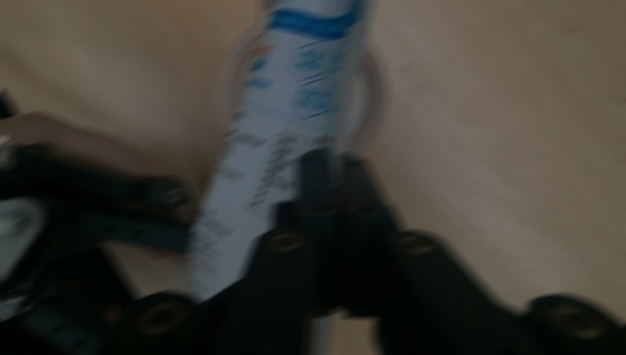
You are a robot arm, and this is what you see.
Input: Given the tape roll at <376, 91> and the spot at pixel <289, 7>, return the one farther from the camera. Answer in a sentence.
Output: Given the tape roll at <376, 91> and the spot at pixel <289, 7>, the farther one from the lens is the tape roll at <376, 91>.
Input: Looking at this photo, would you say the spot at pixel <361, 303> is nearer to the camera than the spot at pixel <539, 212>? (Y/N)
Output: Y
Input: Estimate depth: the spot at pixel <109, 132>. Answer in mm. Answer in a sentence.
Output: From where the picture was taken, the spot at pixel <109, 132> is about 260 millimetres away.
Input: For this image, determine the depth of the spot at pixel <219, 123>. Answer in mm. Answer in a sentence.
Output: Relative to the camera, the spot at pixel <219, 123> sits at a depth of 264 millimetres.
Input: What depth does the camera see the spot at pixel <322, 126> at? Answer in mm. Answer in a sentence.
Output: The spot at pixel <322, 126> is at a depth of 129 millimetres.
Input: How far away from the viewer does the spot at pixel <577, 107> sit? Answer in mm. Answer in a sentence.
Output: The range from the camera to the spot at pixel <577, 107> is 277 millimetres.
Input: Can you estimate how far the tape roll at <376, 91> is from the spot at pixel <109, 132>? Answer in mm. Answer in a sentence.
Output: The tape roll at <376, 91> lies at a distance from the spot at pixel <109, 132> of about 192 millimetres.
